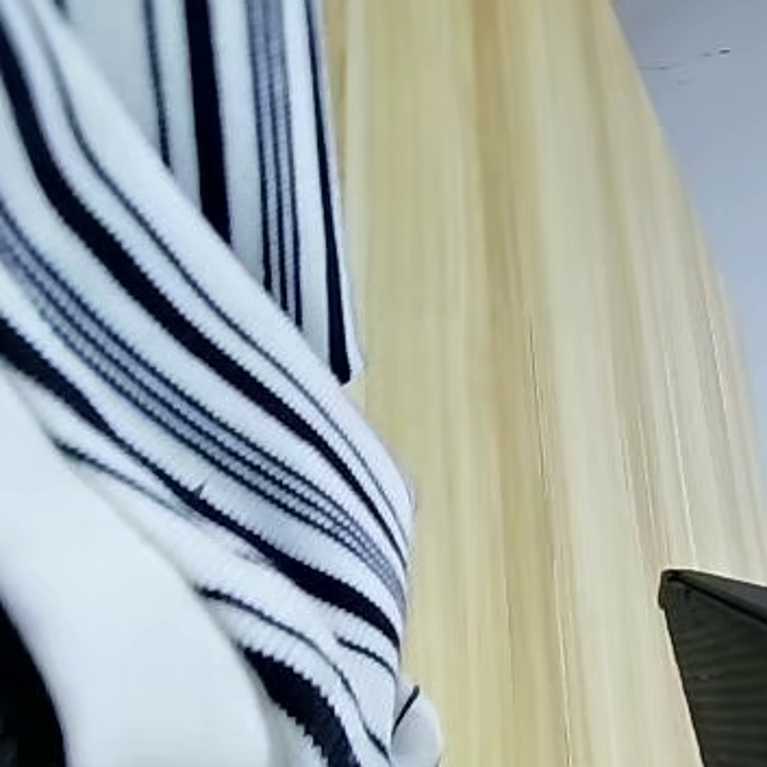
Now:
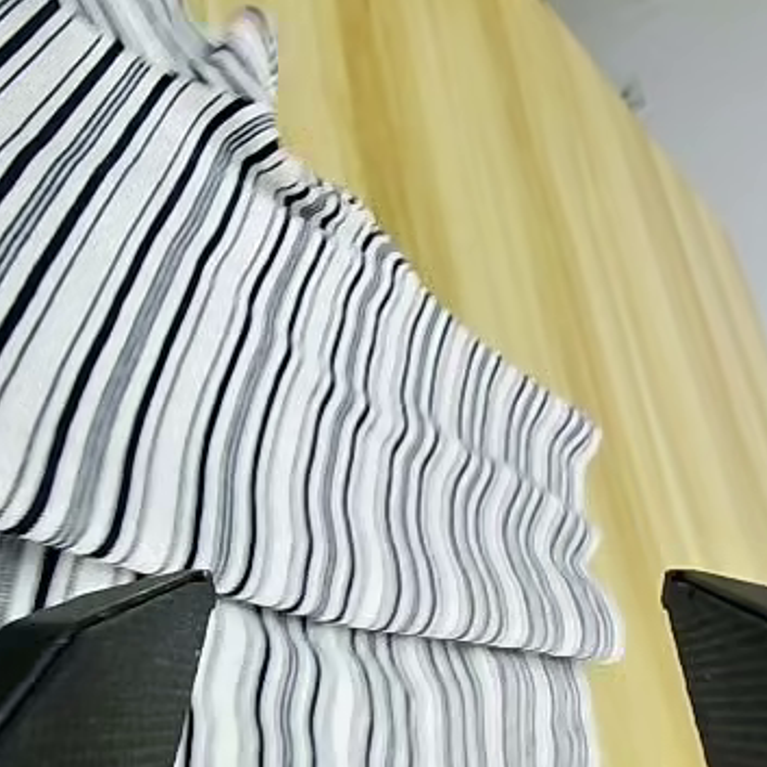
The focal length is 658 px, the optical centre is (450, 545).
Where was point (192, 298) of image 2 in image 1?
hidden
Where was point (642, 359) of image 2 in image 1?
[669, 437]
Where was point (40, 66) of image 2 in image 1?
out of view
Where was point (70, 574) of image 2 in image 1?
out of view
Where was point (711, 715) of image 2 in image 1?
on the gripper
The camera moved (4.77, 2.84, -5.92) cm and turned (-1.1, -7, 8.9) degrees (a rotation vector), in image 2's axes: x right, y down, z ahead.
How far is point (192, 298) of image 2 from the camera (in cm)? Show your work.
Match in image 1: hidden, so can't triangulate
Depth ≈ 20.6 cm
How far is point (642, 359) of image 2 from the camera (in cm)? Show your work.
Match in image 1: (669, 437)
Lens distortion: small
Corrected for the turn = (669, 437) rotated by (1.1, 7, -8.9) degrees = (741, 378)
Parallax in x = 741 - 642 = 99 px
Pixels from centre = 741 - 450 = 291 px
Depth = (focal length * move right - pixels from centre * move ahead) / parallax = (658 * 4.77 - 291 * (-5.92)) / 99 = (3138.66 - (-1722.72)) / 99 = 4861.38 / 99 = 49.1 cm
